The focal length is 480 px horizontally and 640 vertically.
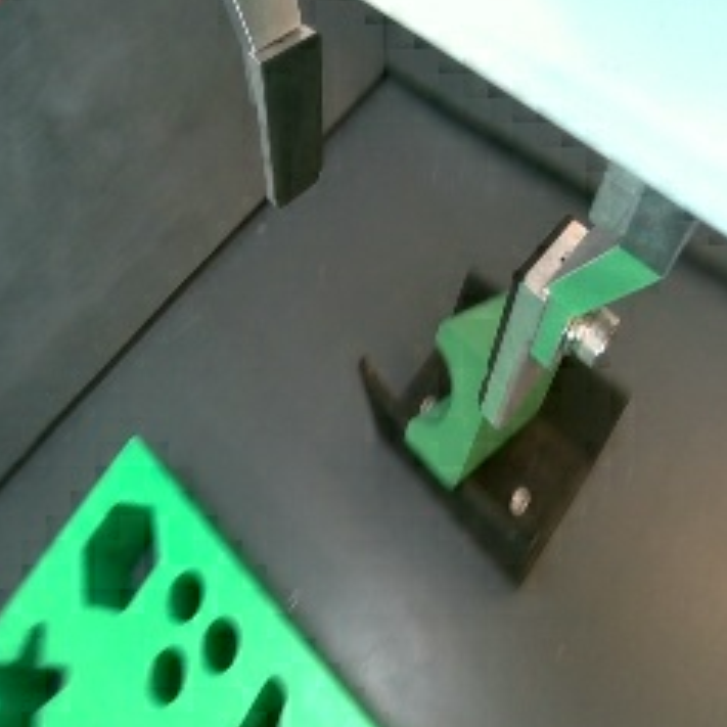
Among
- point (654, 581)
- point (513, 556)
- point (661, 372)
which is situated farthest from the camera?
point (661, 372)

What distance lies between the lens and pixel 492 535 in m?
0.264

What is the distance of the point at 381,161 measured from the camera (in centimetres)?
45.3

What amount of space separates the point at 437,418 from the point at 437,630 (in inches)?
4.05

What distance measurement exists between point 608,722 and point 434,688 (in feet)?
0.305

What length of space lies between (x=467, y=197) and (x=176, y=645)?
13.16 inches

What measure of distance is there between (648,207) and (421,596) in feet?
0.803

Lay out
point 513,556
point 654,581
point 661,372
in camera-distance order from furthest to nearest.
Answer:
point 661,372
point 654,581
point 513,556

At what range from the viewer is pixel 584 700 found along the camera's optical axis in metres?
0.261

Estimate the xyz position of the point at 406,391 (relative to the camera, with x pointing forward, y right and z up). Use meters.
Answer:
(0.347, 0.031, -0.015)

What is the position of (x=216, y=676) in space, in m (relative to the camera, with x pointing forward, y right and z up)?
(0.253, -0.079, -0.126)

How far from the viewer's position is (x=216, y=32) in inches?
16.65

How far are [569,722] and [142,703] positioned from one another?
9.09 inches

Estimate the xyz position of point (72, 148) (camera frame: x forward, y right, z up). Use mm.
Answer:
(386, -238, 132)

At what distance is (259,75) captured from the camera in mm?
146

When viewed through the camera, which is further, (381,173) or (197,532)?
(381,173)

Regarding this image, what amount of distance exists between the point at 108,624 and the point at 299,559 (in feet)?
0.380

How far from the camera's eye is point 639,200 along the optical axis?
9.2 centimetres

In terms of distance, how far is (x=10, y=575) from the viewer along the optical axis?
35.3 centimetres

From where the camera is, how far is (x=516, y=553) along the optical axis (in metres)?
0.249

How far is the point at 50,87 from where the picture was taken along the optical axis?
37.8 centimetres

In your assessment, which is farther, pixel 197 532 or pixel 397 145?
pixel 397 145

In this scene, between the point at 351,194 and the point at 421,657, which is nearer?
the point at 421,657
